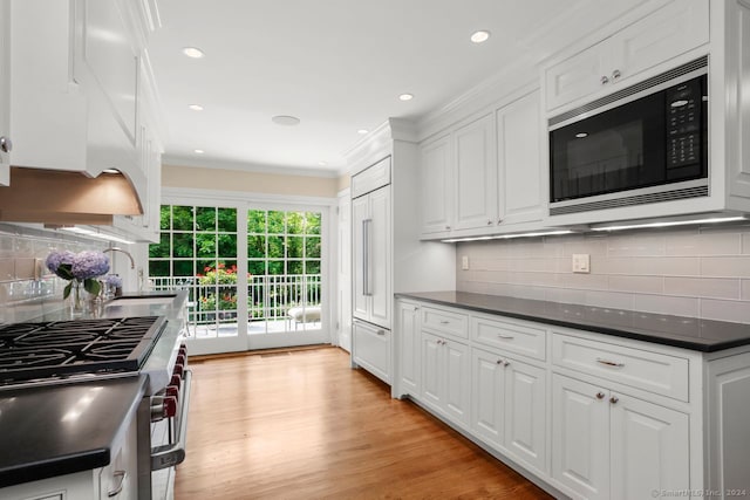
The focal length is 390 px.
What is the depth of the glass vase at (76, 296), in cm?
201.2
